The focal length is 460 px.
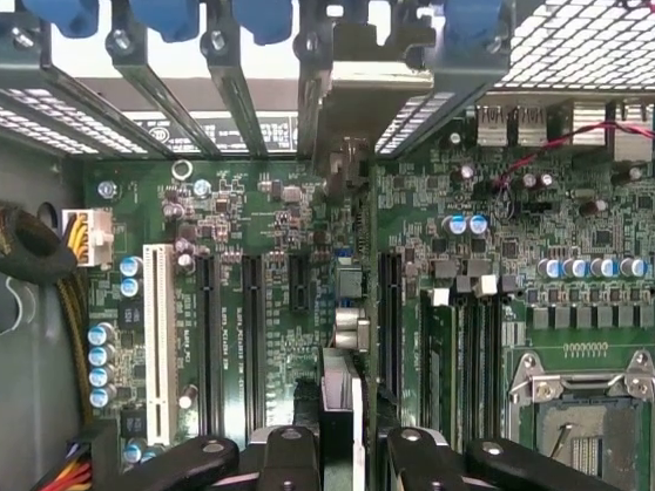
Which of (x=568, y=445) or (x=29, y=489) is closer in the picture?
(x=29, y=489)

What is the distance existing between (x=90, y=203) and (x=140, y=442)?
0.11 metres

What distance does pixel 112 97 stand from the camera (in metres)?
0.12

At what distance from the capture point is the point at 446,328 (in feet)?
0.62

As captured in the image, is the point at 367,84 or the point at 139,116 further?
the point at 139,116

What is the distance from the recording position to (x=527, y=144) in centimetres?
20.2

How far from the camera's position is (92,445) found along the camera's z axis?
183 millimetres

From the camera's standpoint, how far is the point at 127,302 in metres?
0.20

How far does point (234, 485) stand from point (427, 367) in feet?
0.45

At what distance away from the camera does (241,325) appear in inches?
8.21

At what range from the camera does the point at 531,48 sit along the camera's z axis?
142mm

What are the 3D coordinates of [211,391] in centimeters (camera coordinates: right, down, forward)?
(-5.2, 6.6, 20.6)

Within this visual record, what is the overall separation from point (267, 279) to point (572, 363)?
0.15m

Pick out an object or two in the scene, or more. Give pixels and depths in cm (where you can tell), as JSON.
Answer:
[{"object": "gpu", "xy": [343, 381]}, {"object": "green motherboard", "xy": [264, 204], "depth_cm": 21.0}, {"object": "processor socket", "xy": [586, 396], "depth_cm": 21.8}]

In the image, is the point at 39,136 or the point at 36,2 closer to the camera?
the point at 36,2

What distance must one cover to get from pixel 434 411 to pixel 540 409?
0.05 m

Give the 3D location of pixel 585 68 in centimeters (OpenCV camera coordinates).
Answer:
(8.8, -6.1, 15.9)

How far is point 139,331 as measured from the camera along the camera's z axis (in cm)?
20.5
